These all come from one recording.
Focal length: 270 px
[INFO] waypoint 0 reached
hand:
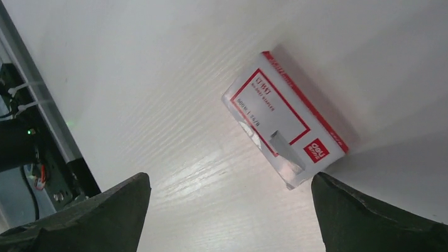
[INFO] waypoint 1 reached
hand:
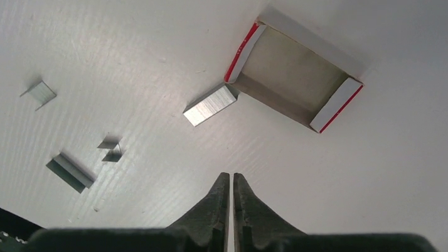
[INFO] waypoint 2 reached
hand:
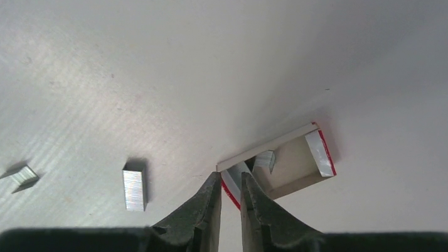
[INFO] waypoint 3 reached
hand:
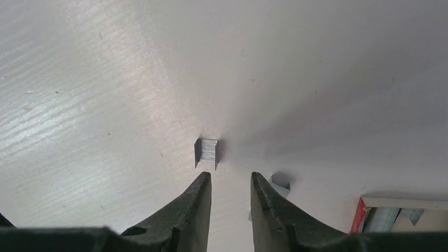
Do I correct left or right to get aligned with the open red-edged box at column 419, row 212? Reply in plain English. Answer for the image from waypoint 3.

Easy: right.

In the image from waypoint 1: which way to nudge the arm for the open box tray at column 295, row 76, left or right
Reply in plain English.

Hmm, right.

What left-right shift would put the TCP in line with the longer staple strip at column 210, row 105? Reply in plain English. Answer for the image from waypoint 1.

That's 1.3 cm to the left.

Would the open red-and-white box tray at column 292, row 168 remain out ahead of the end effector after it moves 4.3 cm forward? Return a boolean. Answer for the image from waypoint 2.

false

